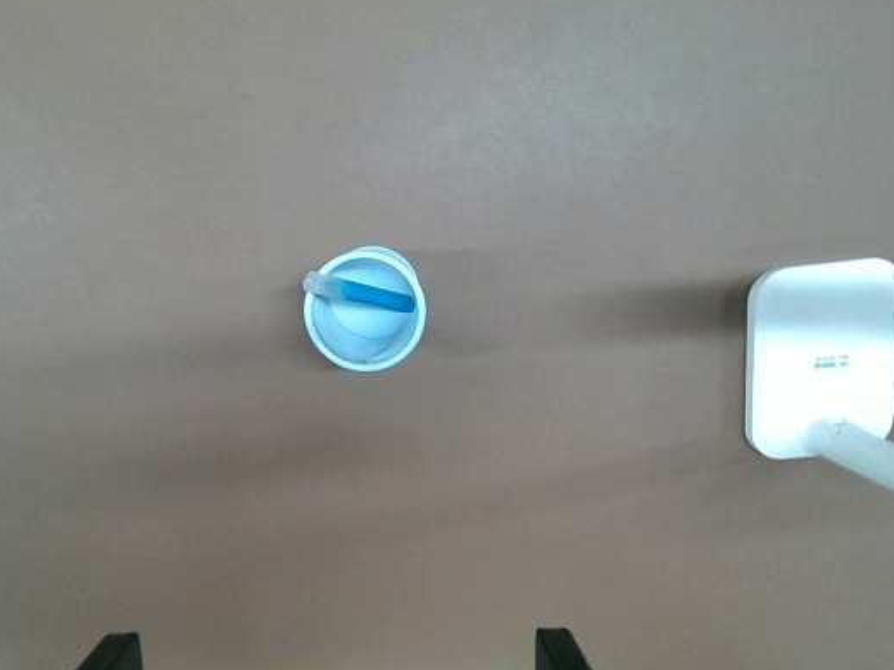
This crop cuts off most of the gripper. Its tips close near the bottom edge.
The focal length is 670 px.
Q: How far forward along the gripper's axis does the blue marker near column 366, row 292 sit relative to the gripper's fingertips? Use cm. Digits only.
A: 41.7
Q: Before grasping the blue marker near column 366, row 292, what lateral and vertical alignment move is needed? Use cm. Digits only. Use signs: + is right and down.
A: [0.0, -10.1]
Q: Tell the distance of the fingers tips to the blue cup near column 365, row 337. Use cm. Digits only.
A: 43.3
